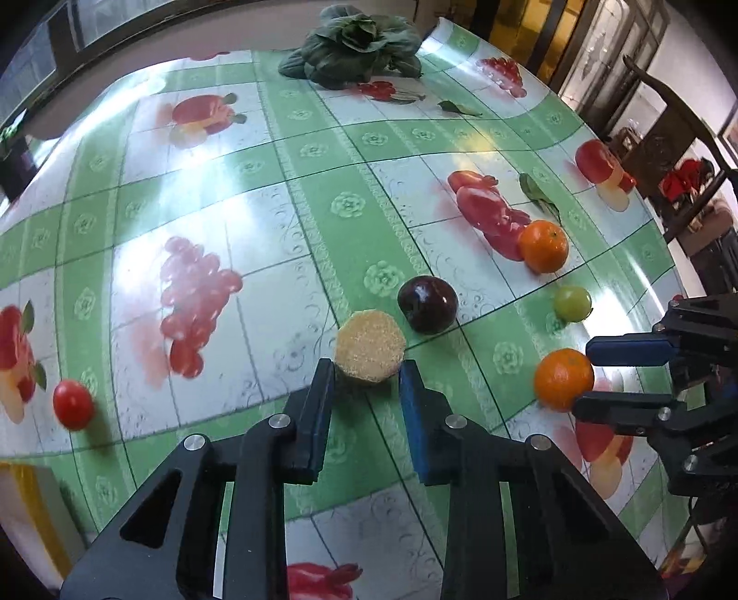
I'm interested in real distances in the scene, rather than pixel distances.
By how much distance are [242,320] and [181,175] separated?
143 mm

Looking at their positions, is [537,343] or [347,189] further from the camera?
[347,189]

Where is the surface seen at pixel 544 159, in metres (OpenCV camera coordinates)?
(0.197, -0.157, 0.240)

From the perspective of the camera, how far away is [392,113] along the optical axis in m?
0.236

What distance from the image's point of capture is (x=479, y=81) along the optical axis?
28.4cm

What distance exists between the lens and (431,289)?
0.431 feet

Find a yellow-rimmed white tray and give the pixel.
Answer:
(27, 513)

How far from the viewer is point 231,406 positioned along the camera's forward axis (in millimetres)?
119

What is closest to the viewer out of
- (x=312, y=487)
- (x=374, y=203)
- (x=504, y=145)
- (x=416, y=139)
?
(x=312, y=487)

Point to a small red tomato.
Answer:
(73, 404)

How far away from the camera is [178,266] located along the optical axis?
0.146 meters

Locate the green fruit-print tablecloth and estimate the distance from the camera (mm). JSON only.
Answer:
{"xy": [286, 153], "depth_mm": 194}

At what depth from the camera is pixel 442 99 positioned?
0.879 feet

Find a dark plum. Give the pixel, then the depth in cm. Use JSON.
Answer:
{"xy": [427, 304], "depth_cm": 13.0}

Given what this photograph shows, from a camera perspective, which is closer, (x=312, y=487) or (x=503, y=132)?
(x=312, y=487)

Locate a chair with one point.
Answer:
[668, 138]

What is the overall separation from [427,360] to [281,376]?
72 millimetres

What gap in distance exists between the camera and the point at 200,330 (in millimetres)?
132

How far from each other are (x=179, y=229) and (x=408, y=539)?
0.225m

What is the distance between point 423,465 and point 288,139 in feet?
0.781

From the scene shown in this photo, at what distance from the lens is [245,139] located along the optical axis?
20.0 centimetres

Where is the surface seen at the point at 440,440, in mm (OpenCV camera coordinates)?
(22, 41, 74)
